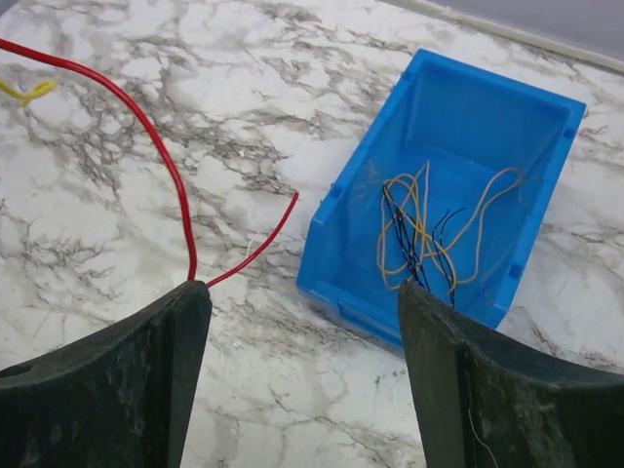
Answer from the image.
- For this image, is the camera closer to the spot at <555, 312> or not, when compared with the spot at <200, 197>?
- Yes
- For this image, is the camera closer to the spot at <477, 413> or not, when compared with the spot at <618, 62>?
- Yes
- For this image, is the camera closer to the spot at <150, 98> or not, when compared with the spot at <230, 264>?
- No
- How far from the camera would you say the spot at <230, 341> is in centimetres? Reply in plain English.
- The range from the camera to the spot at <230, 341> is 39.6cm.
